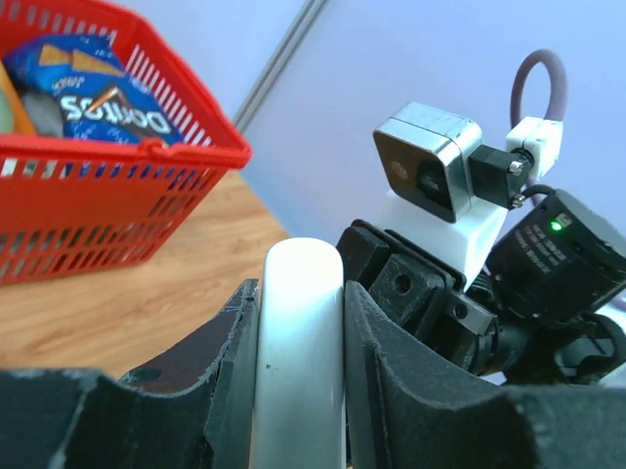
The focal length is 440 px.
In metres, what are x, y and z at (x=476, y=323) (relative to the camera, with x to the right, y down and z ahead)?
(0.064, 0.035, 0.170)

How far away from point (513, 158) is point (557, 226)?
0.074 metres

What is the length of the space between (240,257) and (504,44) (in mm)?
573

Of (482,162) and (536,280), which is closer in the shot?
(482,162)

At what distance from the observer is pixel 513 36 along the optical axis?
28.11 inches

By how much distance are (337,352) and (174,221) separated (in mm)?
521

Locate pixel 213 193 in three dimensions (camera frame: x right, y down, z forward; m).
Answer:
(-0.200, -0.081, 0.869)

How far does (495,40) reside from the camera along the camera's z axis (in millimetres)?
728

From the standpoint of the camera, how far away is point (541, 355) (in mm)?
256

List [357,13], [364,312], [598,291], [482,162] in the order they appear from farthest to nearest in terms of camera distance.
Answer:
1. [357,13]
2. [598,291]
3. [482,162]
4. [364,312]

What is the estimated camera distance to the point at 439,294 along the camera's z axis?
17.1cm

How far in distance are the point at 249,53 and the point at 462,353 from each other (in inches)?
33.19

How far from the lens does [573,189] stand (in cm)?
70.8

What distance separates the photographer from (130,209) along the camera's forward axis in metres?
0.492

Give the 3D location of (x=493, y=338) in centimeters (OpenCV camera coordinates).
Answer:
(9.4, 5.4, 22.7)

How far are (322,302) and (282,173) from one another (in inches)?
34.62

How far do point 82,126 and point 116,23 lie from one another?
260 mm

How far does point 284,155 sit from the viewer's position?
3.213 feet

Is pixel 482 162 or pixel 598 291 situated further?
pixel 598 291

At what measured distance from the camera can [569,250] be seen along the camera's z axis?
8.30 inches

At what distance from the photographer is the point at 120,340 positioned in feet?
1.717

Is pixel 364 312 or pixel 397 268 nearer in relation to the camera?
pixel 364 312

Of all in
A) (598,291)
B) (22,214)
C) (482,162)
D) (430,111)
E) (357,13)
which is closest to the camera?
(482,162)
